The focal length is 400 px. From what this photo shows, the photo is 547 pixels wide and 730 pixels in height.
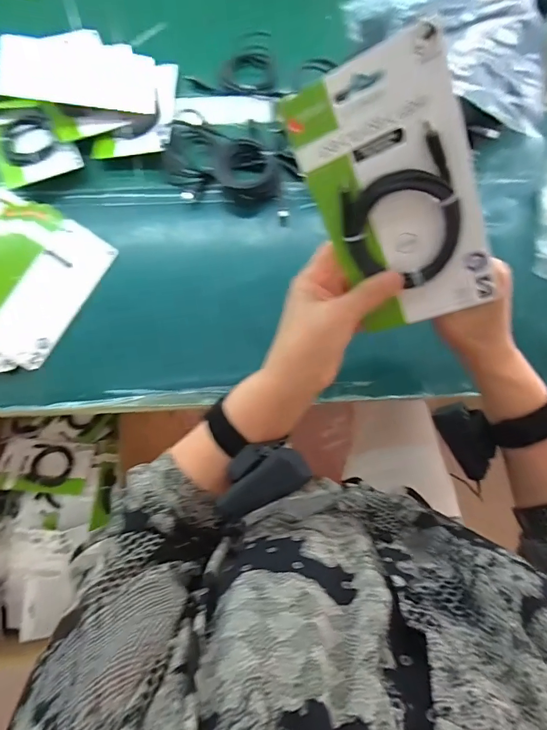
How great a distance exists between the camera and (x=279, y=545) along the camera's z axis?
0.279m

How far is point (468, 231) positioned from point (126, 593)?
1.080 feet

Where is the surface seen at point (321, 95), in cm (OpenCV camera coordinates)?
(3.0, -16.7, 24.9)

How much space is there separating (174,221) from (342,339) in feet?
1.128

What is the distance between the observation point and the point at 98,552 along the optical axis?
0.306 meters

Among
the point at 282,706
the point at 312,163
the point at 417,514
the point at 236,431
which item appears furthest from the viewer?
the point at 417,514

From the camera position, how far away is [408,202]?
27.7cm

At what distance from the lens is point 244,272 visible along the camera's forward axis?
50.2 centimetres

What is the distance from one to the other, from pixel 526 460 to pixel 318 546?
8.16 inches

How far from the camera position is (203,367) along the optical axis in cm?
50.4

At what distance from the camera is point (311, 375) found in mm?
312

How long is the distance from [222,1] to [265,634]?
0.961 metres

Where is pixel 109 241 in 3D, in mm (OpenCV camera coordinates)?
(-215, -161, 527)

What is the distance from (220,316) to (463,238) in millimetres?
299

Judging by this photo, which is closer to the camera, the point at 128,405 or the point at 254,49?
the point at 128,405

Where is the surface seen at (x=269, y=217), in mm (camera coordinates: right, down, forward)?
(-6, -195, 533)

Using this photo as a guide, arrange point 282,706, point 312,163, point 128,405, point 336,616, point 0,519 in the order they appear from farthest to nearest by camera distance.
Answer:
point 0,519
point 128,405
point 312,163
point 336,616
point 282,706

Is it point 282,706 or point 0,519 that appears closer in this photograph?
point 282,706

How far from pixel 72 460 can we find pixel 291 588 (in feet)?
2.298

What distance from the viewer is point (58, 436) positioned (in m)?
0.832

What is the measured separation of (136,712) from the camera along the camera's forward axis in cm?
17.3

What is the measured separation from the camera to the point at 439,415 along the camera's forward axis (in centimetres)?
39.1

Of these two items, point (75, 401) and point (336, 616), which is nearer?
point (336, 616)
